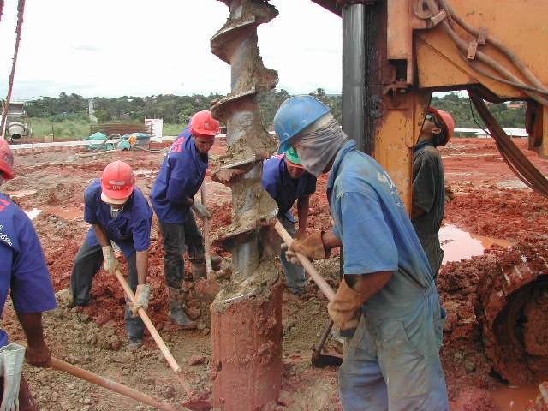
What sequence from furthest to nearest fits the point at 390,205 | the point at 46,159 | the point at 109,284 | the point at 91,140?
the point at 91,140 → the point at 46,159 → the point at 109,284 → the point at 390,205

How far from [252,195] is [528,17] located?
1872 millimetres

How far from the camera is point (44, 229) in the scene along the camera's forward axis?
363 inches

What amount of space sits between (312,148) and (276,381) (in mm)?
1666

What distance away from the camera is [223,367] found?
11.1 ft

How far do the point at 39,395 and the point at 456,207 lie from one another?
884 centimetres

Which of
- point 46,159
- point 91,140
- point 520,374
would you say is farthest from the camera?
point 91,140

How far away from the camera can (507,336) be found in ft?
13.6

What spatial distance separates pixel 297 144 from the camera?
2.75 m

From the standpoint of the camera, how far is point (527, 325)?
4.05 metres

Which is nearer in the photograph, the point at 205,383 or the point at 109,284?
the point at 205,383

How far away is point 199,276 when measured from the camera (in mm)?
6227

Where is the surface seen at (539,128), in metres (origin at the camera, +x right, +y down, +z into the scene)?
(1.61, -0.47, 3.31)

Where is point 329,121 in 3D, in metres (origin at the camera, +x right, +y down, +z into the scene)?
(0.27, -0.42, 2.71)

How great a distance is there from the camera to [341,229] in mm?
2518

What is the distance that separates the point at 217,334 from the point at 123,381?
4.61ft

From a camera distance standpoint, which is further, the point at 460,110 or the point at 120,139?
the point at 460,110

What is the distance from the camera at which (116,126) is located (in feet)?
93.1

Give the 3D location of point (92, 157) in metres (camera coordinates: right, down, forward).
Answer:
(-6.39, -1.68, 19.20)

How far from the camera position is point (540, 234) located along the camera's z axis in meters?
8.43

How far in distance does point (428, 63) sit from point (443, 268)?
13.0 feet

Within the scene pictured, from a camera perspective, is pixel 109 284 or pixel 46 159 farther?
pixel 46 159

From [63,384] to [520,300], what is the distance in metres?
3.47
